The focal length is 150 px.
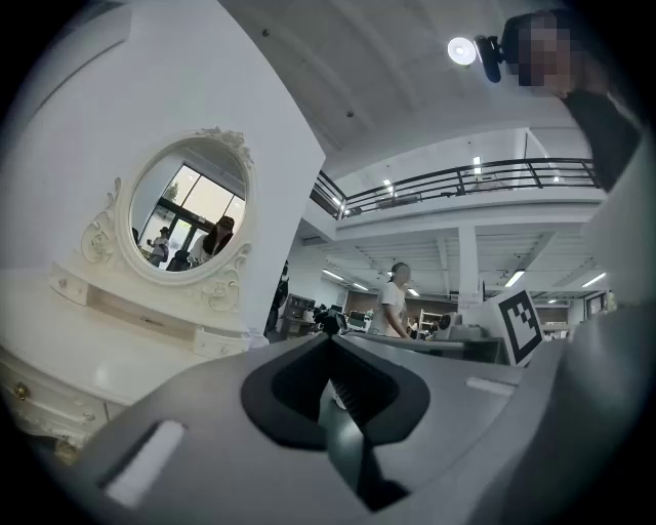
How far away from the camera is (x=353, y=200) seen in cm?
390.4

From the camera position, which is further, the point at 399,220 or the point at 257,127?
the point at 399,220

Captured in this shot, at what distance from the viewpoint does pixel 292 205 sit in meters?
0.847

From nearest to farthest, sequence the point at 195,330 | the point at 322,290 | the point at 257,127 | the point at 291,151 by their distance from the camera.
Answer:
the point at 195,330, the point at 257,127, the point at 291,151, the point at 322,290

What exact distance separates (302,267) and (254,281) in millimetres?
3355

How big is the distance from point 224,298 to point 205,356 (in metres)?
0.254

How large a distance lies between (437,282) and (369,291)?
225.0 cm

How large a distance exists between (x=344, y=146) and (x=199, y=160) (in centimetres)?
416.8

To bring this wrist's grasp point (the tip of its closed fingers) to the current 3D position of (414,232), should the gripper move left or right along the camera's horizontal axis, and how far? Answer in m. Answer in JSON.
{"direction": "right", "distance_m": 1.446}

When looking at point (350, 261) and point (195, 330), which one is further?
point (350, 261)

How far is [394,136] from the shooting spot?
2851 millimetres

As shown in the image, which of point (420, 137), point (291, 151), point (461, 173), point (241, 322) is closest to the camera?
point (241, 322)

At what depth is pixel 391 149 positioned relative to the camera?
3.050 m

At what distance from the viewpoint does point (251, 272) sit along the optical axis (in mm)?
672

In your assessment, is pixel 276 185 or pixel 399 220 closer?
pixel 276 185

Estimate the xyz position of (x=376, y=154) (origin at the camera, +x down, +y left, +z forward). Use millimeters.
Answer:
(-2619, -1185, 3254)

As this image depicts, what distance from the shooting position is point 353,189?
13.661 feet

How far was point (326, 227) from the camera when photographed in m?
3.270

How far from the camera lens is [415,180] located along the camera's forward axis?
3.011 meters

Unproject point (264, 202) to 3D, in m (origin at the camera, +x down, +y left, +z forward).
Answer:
(-0.293, 0.316, 0.713)

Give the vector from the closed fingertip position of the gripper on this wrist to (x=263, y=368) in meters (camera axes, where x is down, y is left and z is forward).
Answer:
(-0.004, 0.037, -0.051)

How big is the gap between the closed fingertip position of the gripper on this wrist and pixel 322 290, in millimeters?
4567

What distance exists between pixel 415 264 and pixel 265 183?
164.87 inches

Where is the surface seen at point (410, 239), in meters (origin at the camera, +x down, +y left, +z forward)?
(-0.396, -1.499, 2.610)

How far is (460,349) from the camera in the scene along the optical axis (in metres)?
0.089

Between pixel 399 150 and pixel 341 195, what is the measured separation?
1.775 metres

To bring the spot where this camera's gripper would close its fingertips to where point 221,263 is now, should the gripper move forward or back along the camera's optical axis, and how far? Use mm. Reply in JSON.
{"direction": "forward", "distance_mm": 432}
